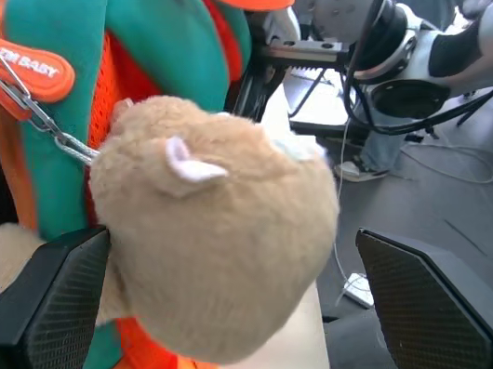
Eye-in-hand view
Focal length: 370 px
Q: A puck slides from the backpack at 128,51 horizontally toward the right border of the image. Will it go over the image's central vertical line?
A: yes
Q: Would a gripper entering from the left border of the photo reach the backpack at 128,51 sooner than one entering from the right border?
A: yes
